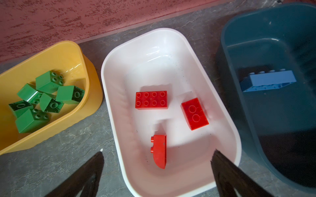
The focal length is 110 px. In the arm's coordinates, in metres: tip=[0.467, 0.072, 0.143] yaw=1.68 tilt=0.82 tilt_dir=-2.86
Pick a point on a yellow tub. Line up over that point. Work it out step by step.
Yellow tub: pixel (89, 105)
Where the gripper would land: (165, 148)
Error right in the picture ≈ -0.143 m
Error up in the picture ≈ 0.071 m
Picture right, in the arm's axes = (cos(yaw), sin(yaw)) = (cos(1.68), sin(1.68)) = (-0.109, 0.994)
Picture up, in the arm's axes = (-sin(yaw), cos(yaw)) = (-0.994, -0.109)
Move = error right × picture right + error up × picture up = -0.143 × (-0.109, 0.994) + 0.071 × (-0.994, -0.109) = (-0.055, -0.150) m
New position = tip + move = (0.467, 0.072) + (-0.055, -0.150) = (0.412, -0.078) m
Length of the move = √((-0.055)² + (-0.150)²) = 0.160 m
Already lined up (within 0.02 m)? 0.160 ≥ 0.02, so no
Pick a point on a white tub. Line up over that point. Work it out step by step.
White tub: pixel (109, 71)
Where the gripper would land: (165, 148)
Error right in the picture ≈ -0.100 m
Error up in the picture ≈ 0.129 m
Picture right, in the arm's axes = (cos(yaw), sin(yaw)) = (cos(1.68), sin(1.68)) = (-0.109, 0.994)
Picture up, in the arm's axes = (-sin(yaw), cos(yaw)) = (-0.994, -0.109)
Move = error right × picture right + error up × picture up = -0.100 × (-0.109, 0.994) + 0.129 × (-0.994, -0.109) = (-0.117, -0.113) m
New position = tip + move = (0.467, 0.072) + (-0.117, -0.113) = (0.350, -0.041) m
Length of the move = √((-0.117)² + (-0.113)²) = 0.163 m
Already lined up (within 0.02 m)? 0.163 ≥ 0.02, so no
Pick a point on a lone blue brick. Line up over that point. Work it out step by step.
Lone blue brick: pixel (268, 80)
Where the gripper would land: (165, 148)
Error right in the picture ≈ 0.175 m
Error up in the picture ≈ 0.098 m
Picture right, in the arm's axes = (cos(yaw), sin(yaw)) = (cos(1.68), sin(1.68)) = (-0.109, 0.994)
Picture up, in the arm's axes = (-sin(yaw), cos(yaw)) = (-0.994, -0.109)
Move = error right × picture right + error up × picture up = 0.175 × (-0.109, 0.994) + 0.098 × (-0.994, -0.109) = (-0.116, 0.163) m
New position = tip + move = (0.467, 0.072) + (-0.116, 0.163) = (0.351, 0.235) m
Length of the move = √((-0.116)² + 0.163²) = 0.200 m
Already lined up (within 0.02 m)? 0.200 ≥ 0.02, so no
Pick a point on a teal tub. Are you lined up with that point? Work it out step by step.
Teal tub: pixel (227, 51)
Where the gripper would land: (165, 148)
Error right in the picture ≈ 0.105 m
Error up in the picture ≈ 0.135 m
Picture right, in the arm's axes = (cos(yaw), sin(yaw)) = (cos(1.68), sin(1.68)) = (-0.109, 0.994)
Picture up, in the arm's axes = (-sin(yaw), cos(yaw)) = (-0.994, -0.109)
Move = error right × picture right + error up × picture up = 0.105 × (-0.109, 0.994) + 0.135 × (-0.994, -0.109) = (-0.146, 0.090) m
New position = tip + move = (0.467, 0.072) + (-0.146, 0.090) = (0.321, 0.162) m
Length of the move = √((-0.146)² + 0.090²) = 0.172 m
Lined up (within 0.02 m)? 0.172 ≥ 0.02, so no
